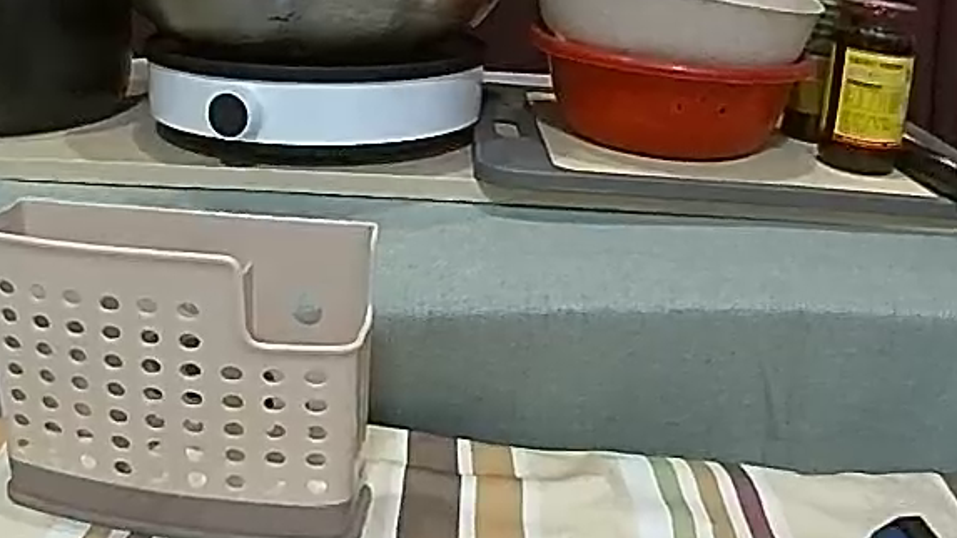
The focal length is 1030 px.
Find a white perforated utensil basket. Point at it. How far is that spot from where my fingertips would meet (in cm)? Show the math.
Where the fingertips would meet: pixel (442, 527), depth: about 12.9 cm
White perforated utensil basket: pixel (177, 353), depth: about 45.4 cm
Forward = object depth - fingertip depth = 45.4 - 12.9 = 32.5 cm
Right of the fingertips: about -11.7 cm
Down from the fingertips: about 1.3 cm
Distance = sqrt(forward^2 + right^2 + down^2) = sqrt(32.5^2 + (-11.7)^2 + 1.3^2) = 34.6 cm
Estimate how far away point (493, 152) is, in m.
0.715
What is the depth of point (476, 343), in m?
0.622
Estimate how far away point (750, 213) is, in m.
0.689
